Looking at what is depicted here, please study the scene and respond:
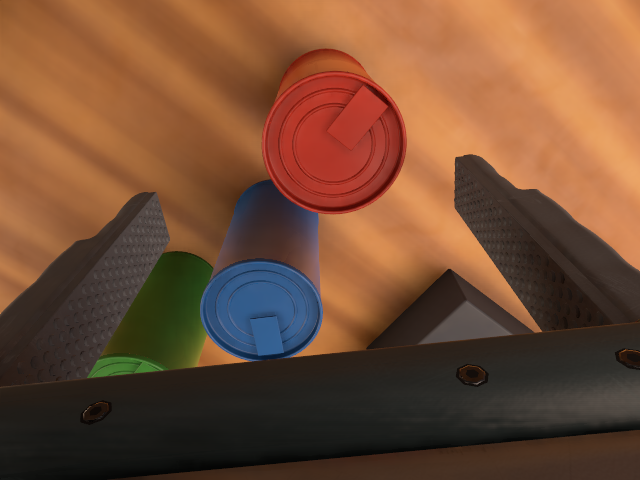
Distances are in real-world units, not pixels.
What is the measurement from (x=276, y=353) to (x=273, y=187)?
117 millimetres

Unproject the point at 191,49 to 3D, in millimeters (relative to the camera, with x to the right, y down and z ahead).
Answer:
(-80, -118, 291)

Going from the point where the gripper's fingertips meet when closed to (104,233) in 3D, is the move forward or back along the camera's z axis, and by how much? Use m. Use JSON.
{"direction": "back", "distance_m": 0.041}

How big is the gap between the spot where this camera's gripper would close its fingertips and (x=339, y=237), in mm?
146

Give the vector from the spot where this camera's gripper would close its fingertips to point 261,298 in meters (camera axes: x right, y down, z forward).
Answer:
(-0.024, 0.047, 0.028)

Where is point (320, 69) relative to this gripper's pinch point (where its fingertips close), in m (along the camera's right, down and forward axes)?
(0.006, -0.055, -0.006)

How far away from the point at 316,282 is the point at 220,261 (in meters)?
0.05

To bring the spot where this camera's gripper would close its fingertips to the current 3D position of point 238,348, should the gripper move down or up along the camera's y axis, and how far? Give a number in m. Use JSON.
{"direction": "down", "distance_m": 0.076}

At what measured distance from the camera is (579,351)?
0.07 m

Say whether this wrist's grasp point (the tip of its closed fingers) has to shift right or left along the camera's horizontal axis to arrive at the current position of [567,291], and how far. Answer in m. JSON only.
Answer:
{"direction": "right", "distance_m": 0.064}

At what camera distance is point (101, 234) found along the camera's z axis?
166 millimetres

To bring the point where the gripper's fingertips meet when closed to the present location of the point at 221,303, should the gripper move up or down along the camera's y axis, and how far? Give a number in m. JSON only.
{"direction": "down", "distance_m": 0.050}

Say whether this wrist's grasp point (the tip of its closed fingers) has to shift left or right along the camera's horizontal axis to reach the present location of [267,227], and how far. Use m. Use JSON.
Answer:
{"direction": "left", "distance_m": 0.023}

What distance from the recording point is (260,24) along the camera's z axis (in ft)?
0.94

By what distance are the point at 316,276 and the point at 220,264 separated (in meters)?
0.05

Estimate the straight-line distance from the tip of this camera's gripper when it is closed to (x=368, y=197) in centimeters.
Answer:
2.8

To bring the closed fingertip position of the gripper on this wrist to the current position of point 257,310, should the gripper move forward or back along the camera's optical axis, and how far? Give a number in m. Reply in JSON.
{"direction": "forward", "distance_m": 0.032}

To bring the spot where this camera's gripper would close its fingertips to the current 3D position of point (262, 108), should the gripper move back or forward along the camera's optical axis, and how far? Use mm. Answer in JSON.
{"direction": "forward", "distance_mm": 101}

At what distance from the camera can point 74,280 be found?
0.454 feet

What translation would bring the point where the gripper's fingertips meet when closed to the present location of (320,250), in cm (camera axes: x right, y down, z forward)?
(0.6, 2.6, 14.8)
